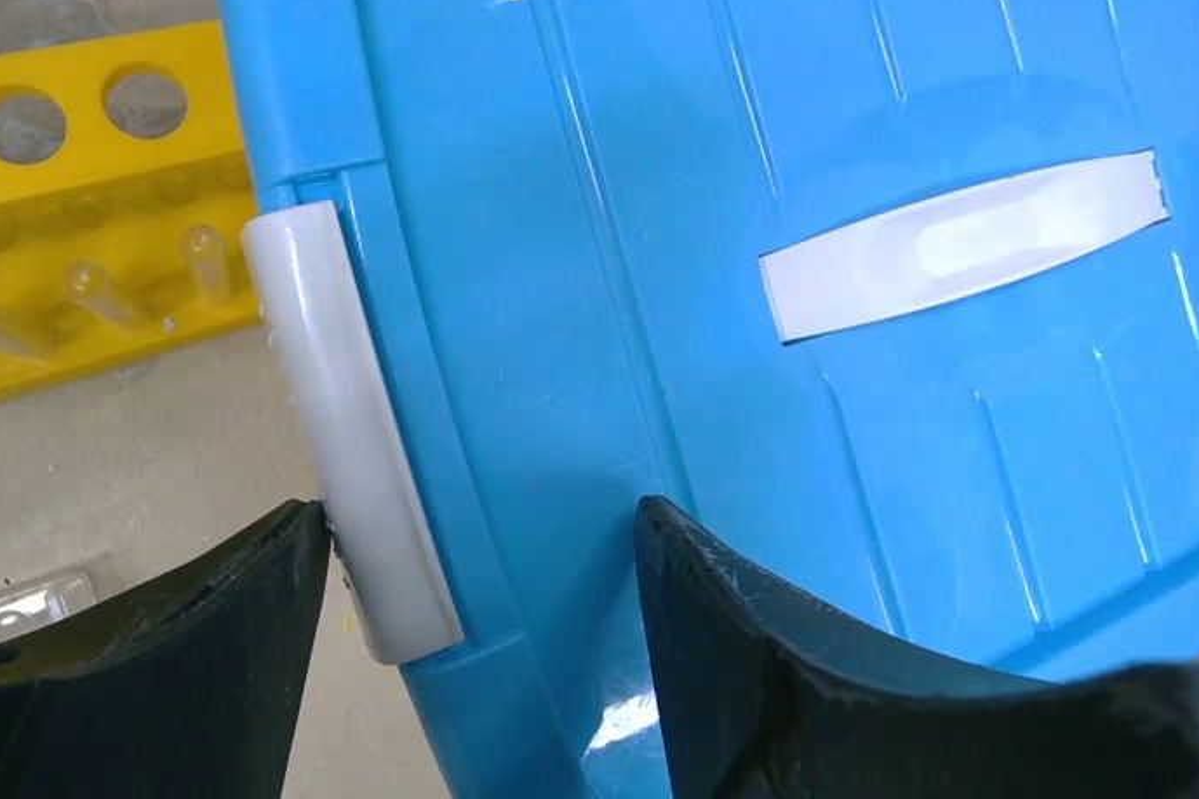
To drag the white side latch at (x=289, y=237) toward the centre of the photo, which way should it be pulled, left or right?
Right.
If every pixel's y were replaced by height minus y, which side would the white side latch land on, right or left?
Left.
